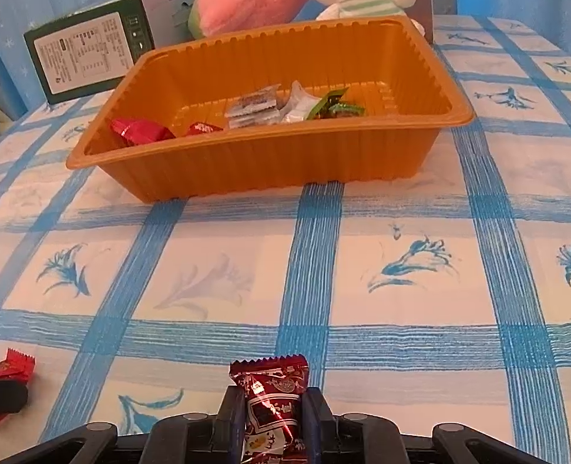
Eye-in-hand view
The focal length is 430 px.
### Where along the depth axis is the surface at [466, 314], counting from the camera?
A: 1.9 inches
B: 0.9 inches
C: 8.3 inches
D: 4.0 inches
C

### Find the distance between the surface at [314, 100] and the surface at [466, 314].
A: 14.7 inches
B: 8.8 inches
B

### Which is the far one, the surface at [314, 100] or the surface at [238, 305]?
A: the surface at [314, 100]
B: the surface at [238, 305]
A

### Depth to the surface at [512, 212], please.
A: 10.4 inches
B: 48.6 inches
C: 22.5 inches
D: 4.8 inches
A

